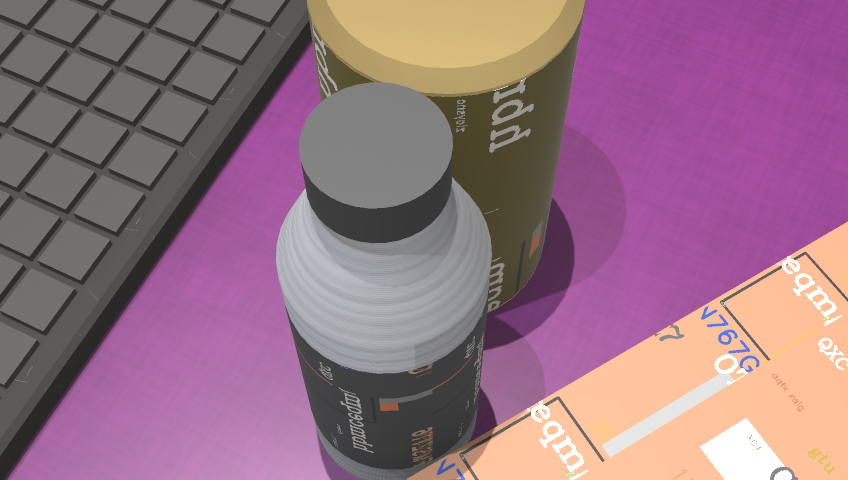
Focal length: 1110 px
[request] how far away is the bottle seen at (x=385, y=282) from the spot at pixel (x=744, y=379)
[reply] It's about 13.6cm.
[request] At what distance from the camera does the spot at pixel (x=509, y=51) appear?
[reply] Roughly 24.6cm from the viewpoint.
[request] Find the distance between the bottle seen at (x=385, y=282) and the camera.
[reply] Its depth is about 22.9cm.
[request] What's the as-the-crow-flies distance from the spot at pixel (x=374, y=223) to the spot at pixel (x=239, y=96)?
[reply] Roughly 17.7cm in a straight line.
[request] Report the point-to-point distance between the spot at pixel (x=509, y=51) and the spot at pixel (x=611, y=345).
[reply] 12.9cm or so.
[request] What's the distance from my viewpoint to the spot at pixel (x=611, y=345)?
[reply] About 34.3cm.
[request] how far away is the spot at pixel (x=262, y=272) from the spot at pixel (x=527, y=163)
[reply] approx 11.3cm
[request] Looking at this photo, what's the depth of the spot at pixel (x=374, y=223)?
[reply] It's roughly 21.3cm from the lens.
